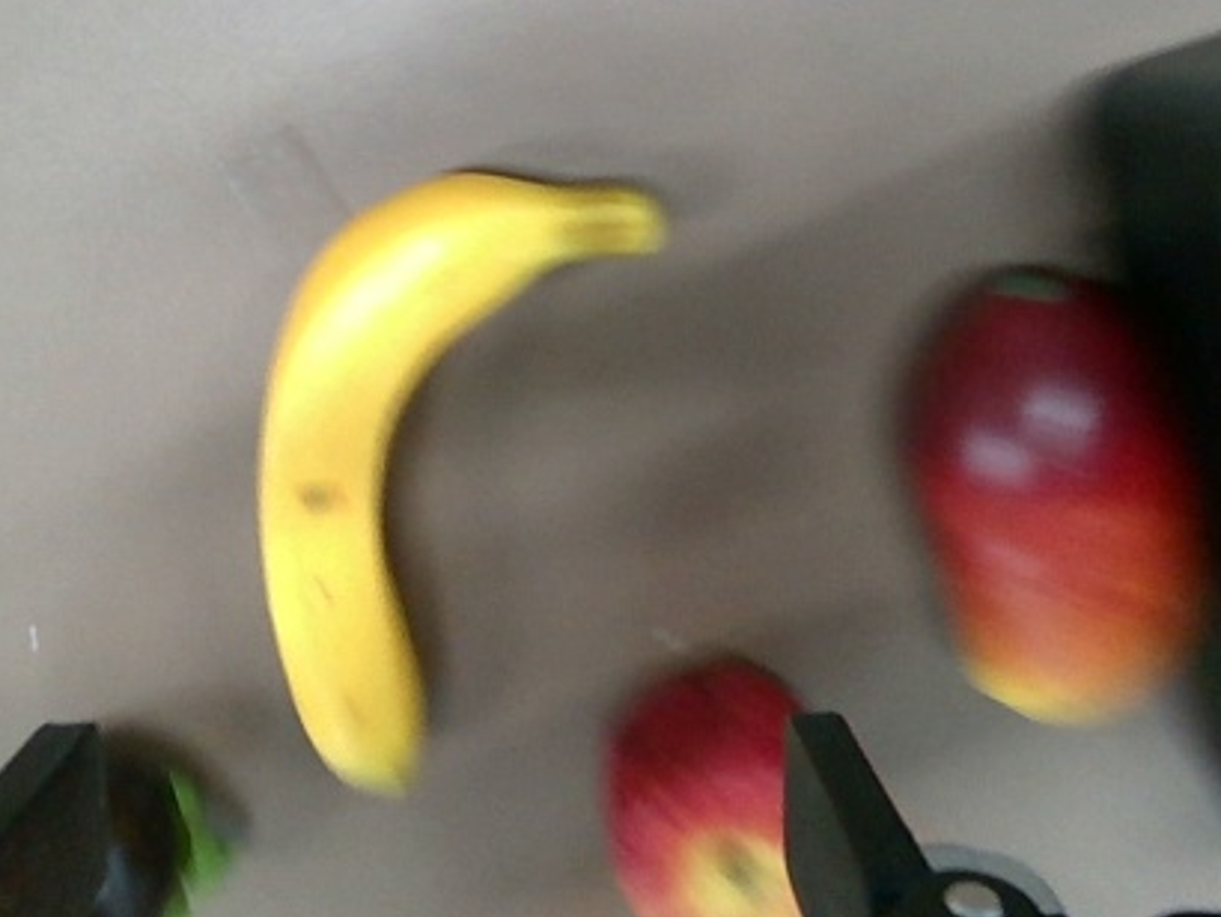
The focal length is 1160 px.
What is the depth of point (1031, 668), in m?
0.294
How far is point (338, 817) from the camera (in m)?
0.370
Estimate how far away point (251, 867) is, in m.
0.377
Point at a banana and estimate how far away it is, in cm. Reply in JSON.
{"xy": [340, 474], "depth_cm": 29.3}
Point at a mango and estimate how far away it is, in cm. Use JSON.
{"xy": [1052, 486], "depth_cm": 26.9}
